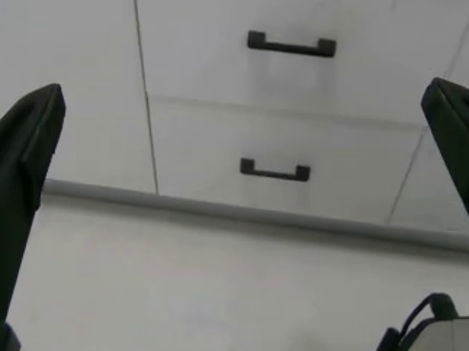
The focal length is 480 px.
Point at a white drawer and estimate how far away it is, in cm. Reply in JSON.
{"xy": [378, 2], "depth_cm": 50.4}
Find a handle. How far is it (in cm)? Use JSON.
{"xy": [325, 47], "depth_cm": 53.4}
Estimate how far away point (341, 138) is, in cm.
63.5
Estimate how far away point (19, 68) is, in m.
0.649
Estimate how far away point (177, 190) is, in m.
0.757
